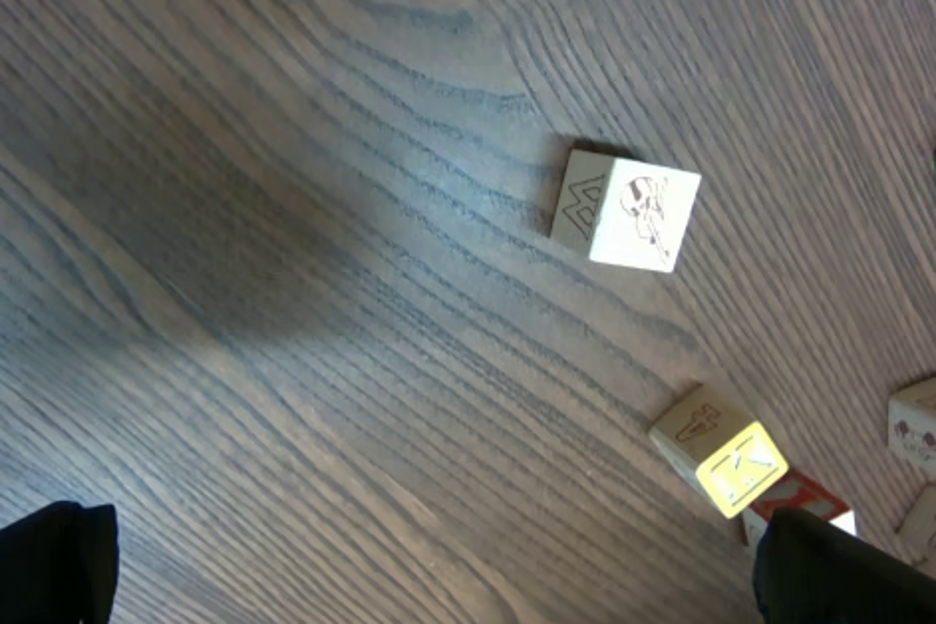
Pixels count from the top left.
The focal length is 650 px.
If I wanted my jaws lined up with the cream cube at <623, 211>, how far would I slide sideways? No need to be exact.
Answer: 63 mm to the right
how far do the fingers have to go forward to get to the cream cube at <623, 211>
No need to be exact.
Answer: about 113 mm
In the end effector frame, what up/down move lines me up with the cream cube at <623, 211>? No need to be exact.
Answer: 15 mm up
